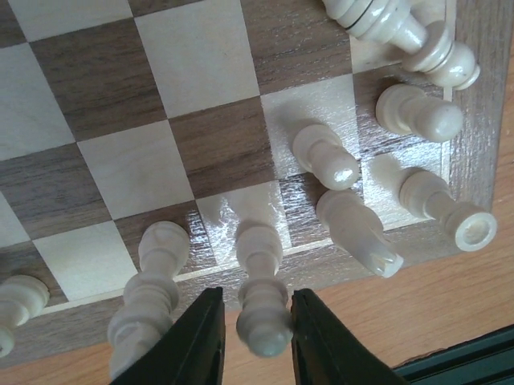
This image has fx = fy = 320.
Let's figure out how wide the dark square at (95, 67) is. In cm, please.
3.0
